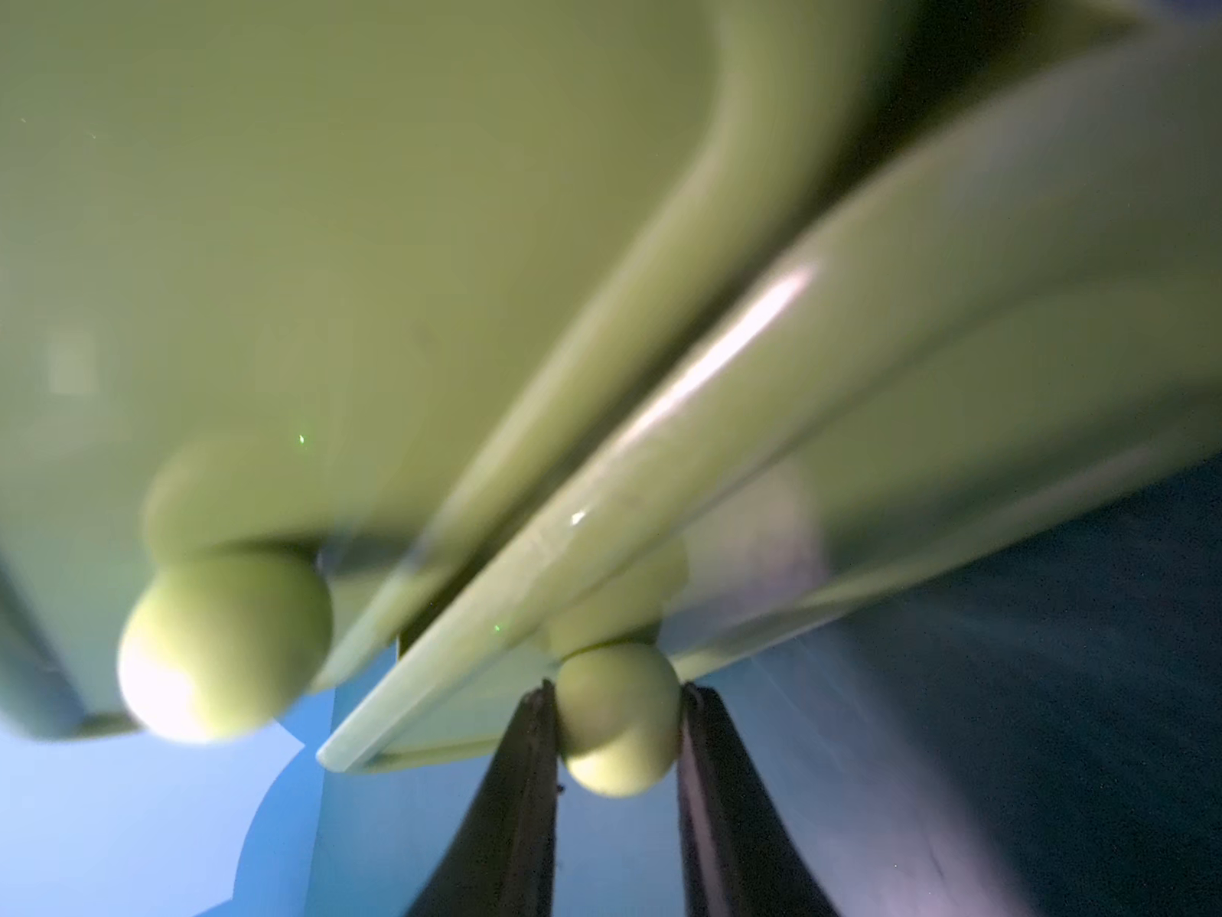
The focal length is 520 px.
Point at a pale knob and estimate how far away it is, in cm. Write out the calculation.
Position in the image: (227, 636)
Edges: (207, 555), (243, 733)
Apparent size = √((243 - 207)² + (733 - 555)²) = 182 px
Physical size ≈ 2.0 cm
Depth = focal length × physical size / apparent size = 520 × 2.0 / 182 = 5.7 cm
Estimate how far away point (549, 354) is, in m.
0.046
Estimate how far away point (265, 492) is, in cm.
5.4
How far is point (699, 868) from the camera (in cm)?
6.8
